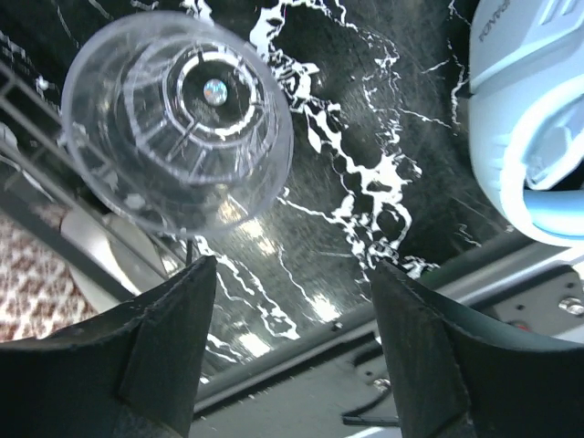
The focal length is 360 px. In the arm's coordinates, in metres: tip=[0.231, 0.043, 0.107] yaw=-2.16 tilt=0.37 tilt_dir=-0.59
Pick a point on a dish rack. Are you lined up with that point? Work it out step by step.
Dish rack: pixel (43, 164)
Going straight down, the gripper lands at: (292, 179)
Offset right in the image ≈ -0.159 m
Offset up in the image ≈ 0.015 m
Image right, in the arm's axes = (cos(yaw), sin(yaw)) = (cos(-2.16), sin(-2.16)) = (-0.556, -0.831)
Image up, in the arm's axes = (-sin(yaw), cos(yaw)) = (0.831, -0.556)
Move = offset right × image right + offset up × image up = -0.159 × (-0.556, -0.831) + 0.015 × (0.831, -0.556) = (0.101, 0.124) m
Target = tip + move = (0.231, 0.043) + (0.101, 0.124) = (0.332, 0.167) m
Distance to move = √(0.101² + 0.124²) = 0.160 m
Lined up (within 0.02 m)? 0.160 ≥ 0.02, so no
